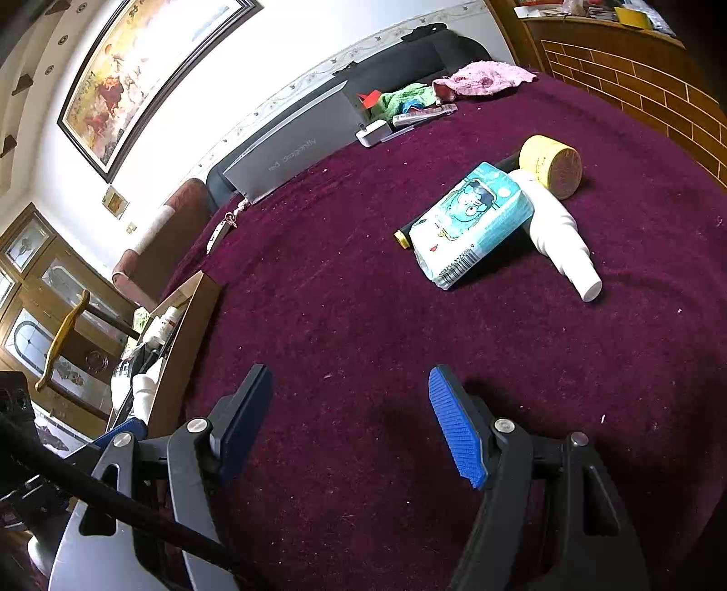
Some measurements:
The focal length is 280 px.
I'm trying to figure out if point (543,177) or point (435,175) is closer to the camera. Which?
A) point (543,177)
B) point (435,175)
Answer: A
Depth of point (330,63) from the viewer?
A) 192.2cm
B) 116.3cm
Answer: B
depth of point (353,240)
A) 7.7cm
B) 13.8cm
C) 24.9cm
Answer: C
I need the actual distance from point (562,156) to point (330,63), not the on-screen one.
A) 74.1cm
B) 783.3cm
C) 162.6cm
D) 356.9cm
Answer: C
